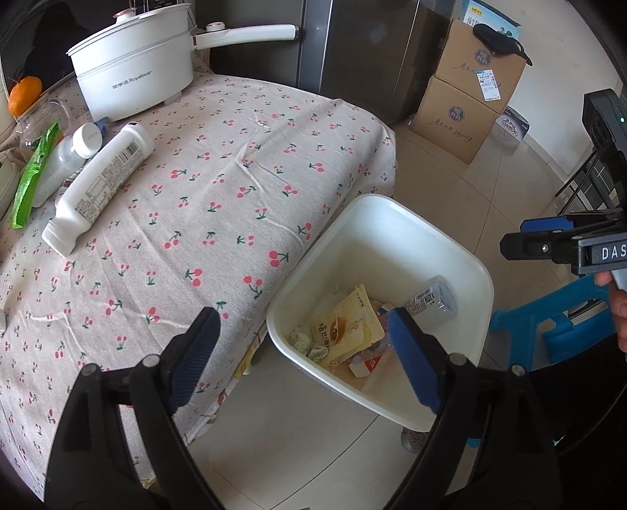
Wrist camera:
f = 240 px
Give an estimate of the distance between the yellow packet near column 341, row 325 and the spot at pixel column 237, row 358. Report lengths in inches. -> 9.6 in
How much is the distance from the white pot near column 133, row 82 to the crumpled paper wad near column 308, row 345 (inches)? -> 20.3 in
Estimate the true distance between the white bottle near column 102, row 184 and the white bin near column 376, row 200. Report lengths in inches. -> 12.4 in
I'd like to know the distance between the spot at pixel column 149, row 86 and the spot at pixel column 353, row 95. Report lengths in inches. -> 19.4 in
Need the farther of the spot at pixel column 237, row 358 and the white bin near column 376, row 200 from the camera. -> the white bin near column 376, row 200
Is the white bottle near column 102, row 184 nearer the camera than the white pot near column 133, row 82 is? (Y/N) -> Y
